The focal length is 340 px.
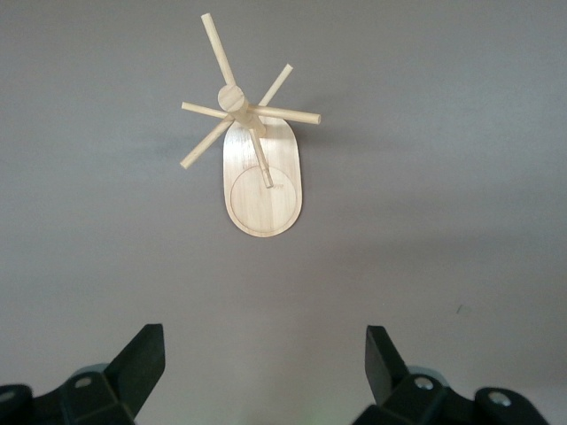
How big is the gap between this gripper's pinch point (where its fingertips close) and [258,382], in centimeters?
57.0

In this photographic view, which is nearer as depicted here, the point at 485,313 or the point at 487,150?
the point at 487,150

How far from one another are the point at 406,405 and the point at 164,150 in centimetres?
60.0

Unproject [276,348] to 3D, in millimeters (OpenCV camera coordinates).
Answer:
(-18, 254, 659)

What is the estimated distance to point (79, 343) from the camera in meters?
0.661

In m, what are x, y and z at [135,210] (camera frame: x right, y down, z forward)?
(-0.277, -0.011, 0.626)

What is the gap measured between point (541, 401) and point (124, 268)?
0.847 meters

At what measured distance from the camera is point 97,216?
24.71 inches

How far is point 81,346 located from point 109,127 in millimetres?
423

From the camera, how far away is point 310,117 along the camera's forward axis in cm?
34.2

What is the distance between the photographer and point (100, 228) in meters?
0.631

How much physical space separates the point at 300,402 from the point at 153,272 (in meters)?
0.383

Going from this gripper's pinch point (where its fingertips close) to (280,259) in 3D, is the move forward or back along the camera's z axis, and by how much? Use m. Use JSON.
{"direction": "forward", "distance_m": 0.472}

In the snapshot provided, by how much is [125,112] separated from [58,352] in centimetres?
48.3

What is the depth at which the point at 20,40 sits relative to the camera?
1.929 feet

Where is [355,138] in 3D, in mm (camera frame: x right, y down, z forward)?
(122, -137, 606)

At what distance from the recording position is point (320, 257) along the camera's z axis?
0.635 metres

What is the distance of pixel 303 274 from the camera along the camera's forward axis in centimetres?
63.9

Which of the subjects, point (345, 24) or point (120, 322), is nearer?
point (345, 24)

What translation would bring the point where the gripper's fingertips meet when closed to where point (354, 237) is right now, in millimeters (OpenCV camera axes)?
(136, -23, 465)

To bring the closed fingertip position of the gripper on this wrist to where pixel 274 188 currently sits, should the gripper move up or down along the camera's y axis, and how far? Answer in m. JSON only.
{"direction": "up", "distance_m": 0.112}

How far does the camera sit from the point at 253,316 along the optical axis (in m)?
0.651

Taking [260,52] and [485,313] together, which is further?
[485,313]

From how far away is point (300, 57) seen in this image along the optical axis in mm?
589

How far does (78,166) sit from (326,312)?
20.77 inches
